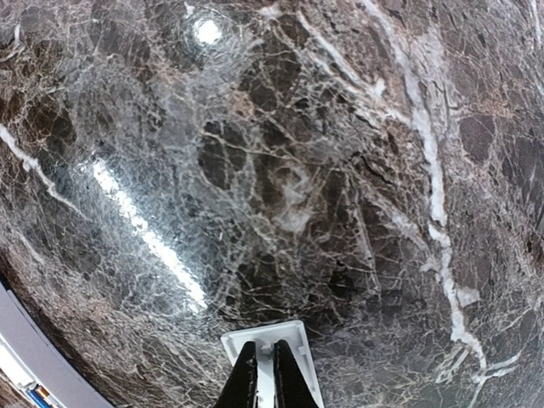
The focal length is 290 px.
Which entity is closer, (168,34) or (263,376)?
(168,34)

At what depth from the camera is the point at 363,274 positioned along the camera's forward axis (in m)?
0.089

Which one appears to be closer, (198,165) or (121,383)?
(198,165)

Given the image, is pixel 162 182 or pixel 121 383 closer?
pixel 162 182

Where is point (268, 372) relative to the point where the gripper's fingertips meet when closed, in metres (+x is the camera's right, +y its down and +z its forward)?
(0.001, 0.011, 0.004)

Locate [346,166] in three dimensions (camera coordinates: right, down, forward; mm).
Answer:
(24, -11, 83)

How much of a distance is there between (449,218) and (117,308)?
12.4cm

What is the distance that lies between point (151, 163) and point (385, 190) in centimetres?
7.2

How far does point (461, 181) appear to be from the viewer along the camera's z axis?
0.266ft

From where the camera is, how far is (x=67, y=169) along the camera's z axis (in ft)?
0.287

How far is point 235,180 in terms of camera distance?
0.085 metres

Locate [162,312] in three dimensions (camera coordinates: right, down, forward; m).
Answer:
(-0.037, 0.039, 0.096)

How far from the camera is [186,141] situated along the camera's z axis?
8.4cm

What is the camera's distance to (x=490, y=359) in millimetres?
96

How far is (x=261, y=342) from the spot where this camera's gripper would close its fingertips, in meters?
0.004

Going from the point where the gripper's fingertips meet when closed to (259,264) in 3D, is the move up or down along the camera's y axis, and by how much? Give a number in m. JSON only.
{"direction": "up", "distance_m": 0.033}

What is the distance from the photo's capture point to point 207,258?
91 mm

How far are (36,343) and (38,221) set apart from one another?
0.061 meters

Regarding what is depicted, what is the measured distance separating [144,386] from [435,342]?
0.126 metres

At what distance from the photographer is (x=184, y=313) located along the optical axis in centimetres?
9.6

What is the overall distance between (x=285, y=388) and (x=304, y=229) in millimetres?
46

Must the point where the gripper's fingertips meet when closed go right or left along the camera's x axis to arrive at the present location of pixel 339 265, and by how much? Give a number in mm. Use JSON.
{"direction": "right", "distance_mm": 24}

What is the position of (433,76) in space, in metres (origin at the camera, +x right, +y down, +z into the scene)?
(0.053, -0.040, 0.075)

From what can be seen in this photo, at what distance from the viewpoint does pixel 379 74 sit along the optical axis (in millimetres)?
76
